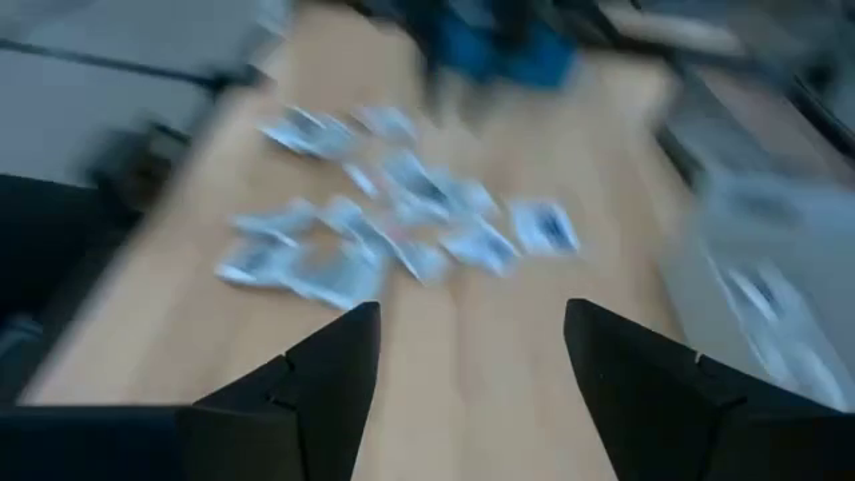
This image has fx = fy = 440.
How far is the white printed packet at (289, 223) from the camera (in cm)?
32.2
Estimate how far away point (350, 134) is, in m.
0.412
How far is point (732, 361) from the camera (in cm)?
26.1
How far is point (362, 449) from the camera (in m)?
0.235
